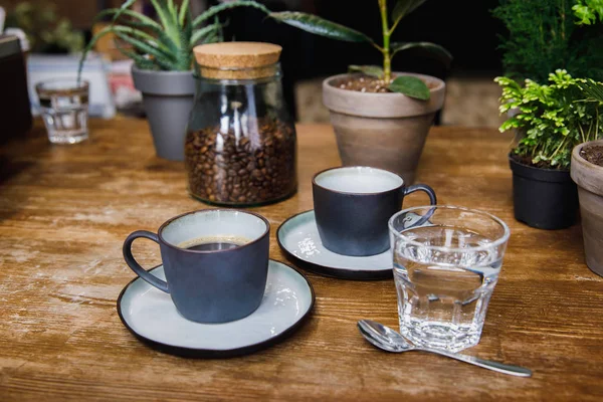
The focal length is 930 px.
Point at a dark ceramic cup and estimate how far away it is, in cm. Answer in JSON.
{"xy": [209, 266], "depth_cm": 66.8}
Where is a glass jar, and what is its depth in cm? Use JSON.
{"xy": [239, 129], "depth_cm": 93.7}
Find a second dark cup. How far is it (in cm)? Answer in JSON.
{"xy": [359, 207], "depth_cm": 77.2}
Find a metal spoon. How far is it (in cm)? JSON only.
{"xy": [400, 346], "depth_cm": 67.2}
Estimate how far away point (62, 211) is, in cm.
95.1
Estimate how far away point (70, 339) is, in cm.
69.6
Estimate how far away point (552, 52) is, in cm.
90.6
